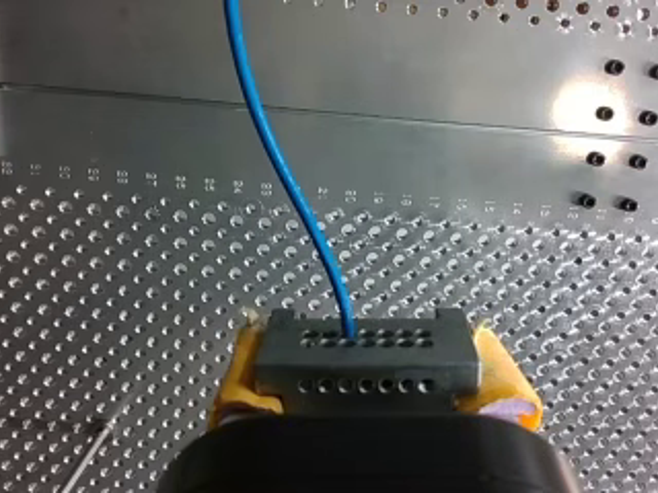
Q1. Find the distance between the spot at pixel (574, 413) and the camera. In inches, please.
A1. 19 in.

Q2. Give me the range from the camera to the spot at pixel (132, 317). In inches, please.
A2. 19 in.

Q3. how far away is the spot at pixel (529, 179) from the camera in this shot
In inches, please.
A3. 17 in.

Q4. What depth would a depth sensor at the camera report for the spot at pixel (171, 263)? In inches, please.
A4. 18 in.

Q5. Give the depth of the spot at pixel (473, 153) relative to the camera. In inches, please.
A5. 17 in.

